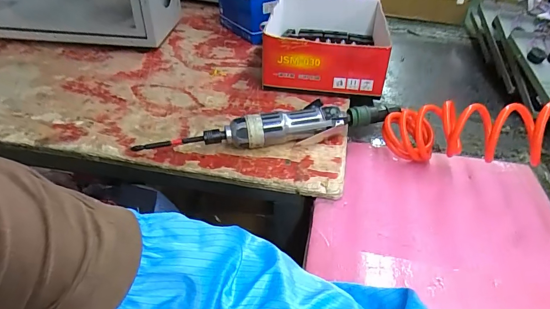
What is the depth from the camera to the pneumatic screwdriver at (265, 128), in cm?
45.9
